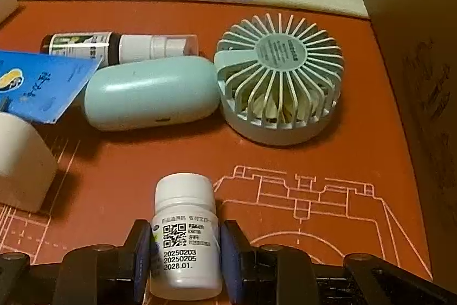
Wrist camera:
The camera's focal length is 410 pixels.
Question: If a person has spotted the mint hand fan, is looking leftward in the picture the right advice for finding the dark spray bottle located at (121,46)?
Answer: yes

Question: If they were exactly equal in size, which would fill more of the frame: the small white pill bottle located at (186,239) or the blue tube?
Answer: the small white pill bottle

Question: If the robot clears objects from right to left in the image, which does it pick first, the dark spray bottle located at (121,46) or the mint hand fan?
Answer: the mint hand fan

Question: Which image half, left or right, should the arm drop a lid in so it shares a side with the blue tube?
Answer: left

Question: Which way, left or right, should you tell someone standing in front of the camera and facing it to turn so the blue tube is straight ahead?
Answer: right

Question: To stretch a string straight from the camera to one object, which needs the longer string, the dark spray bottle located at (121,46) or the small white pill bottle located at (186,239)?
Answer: the dark spray bottle

